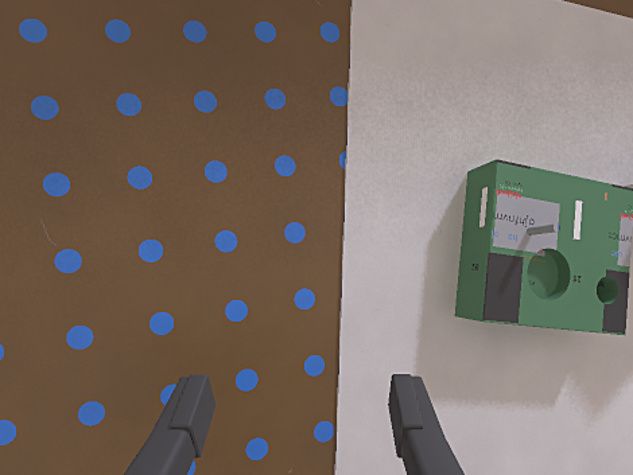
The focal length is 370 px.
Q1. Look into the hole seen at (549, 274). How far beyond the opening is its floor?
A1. 7 millimetres

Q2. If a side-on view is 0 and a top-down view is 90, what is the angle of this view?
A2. 76°

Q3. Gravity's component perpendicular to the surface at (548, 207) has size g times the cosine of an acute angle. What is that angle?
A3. 0°

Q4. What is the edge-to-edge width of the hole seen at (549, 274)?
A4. 28 millimetres

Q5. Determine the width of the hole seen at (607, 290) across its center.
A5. 15 millimetres

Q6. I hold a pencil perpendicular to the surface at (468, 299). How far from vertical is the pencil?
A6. 90°

